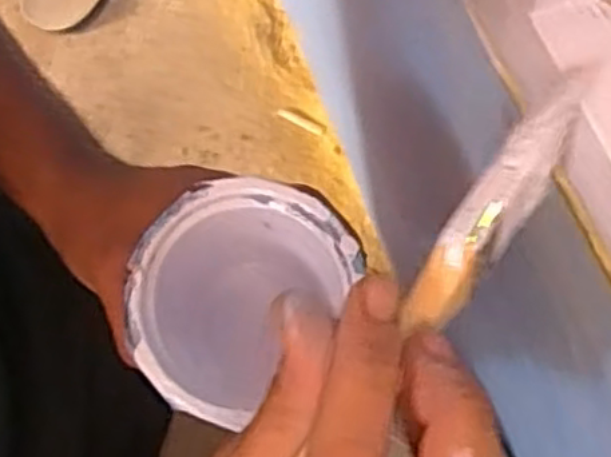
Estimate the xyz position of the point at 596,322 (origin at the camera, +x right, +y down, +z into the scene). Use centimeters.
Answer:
(11.2, 3.6, 33.3)

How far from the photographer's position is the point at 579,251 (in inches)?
12.74

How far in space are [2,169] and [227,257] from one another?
113mm

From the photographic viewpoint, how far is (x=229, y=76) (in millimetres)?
902

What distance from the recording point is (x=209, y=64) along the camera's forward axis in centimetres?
90.8

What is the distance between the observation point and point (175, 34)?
36.42 inches

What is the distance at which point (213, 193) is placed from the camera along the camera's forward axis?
34.7 cm

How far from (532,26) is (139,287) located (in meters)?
0.175

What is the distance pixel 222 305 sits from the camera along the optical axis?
17.03 inches

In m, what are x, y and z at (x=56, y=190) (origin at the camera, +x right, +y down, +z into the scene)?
(-0.111, -0.018, 0.396)

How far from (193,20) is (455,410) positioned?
0.772 meters

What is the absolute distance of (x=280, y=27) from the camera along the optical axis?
0.913 m

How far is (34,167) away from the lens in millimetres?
399

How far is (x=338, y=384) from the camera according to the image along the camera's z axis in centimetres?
22.3

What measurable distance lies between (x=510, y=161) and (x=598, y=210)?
0.057 metres

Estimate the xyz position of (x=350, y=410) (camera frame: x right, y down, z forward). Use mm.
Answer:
(12, 45, 220)
